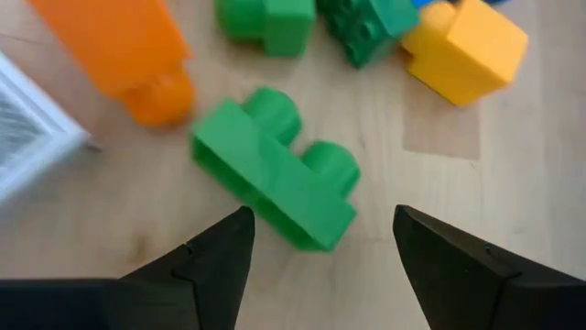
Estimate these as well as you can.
If the wrist camera were rolled a half turn about its viewing axis before the shot, which side of the yellow block at (467, 44) would the green block at (296, 188) appear on, right or left?
[a] left
[b] right
Answer: b
If the yellow block at (467, 44) is nudged a bit to the right in the camera view, does the horizontal gap between it and the green block at (296, 188) shrink?
[a] yes
[b] no
Answer: b
